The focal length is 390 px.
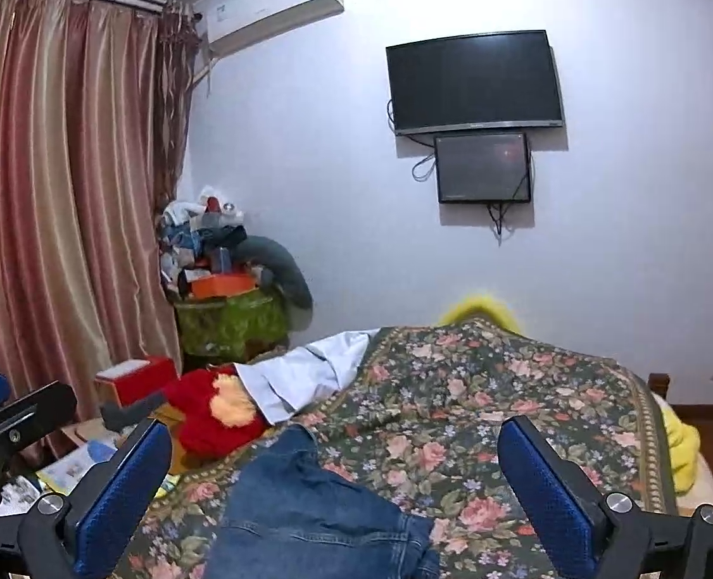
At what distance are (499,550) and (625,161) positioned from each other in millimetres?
1572

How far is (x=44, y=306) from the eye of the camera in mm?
1282

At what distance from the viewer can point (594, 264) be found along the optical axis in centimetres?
144.1

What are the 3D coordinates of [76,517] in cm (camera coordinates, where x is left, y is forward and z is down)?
(6.0, 5.7, 5.0)

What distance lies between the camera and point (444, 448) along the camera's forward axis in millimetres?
607

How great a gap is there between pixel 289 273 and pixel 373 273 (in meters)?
0.415

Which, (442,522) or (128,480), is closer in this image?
(128,480)

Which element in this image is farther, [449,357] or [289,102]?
[289,102]

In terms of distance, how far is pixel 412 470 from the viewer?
1.929 feet

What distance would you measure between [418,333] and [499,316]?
2.524ft

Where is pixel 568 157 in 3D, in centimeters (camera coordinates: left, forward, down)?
(-89.4, 139.2, -55.5)

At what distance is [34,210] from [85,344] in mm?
667

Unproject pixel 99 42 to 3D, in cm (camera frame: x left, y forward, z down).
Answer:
(136.6, 144.9, -137.8)

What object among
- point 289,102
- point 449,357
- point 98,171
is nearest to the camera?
point 449,357

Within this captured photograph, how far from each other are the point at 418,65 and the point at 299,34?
0.738 m

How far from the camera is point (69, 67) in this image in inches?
52.49

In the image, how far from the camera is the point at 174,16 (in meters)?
1.793

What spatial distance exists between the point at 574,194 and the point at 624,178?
0.822 ft

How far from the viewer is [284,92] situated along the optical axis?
6.168ft

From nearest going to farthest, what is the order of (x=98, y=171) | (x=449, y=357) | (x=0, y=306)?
1. (x=449, y=357)
2. (x=0, y=306)
3. (x=98, y=171)

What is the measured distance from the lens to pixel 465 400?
2.690ft

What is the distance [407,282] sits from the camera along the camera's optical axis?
1.828 meters

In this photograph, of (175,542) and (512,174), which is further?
(512,174)
